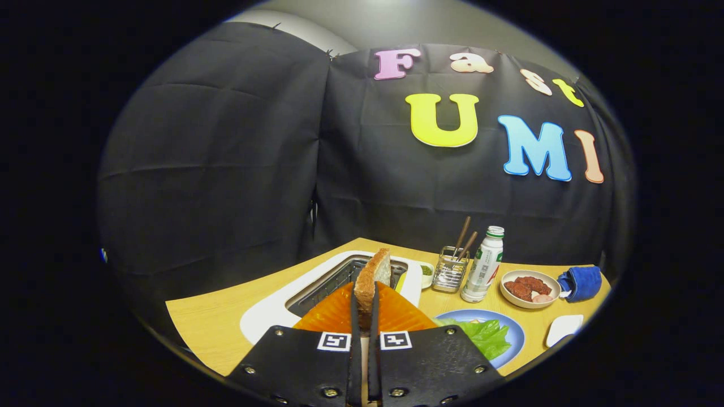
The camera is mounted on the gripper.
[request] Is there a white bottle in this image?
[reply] yep
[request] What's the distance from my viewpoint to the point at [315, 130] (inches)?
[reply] 32.0 in
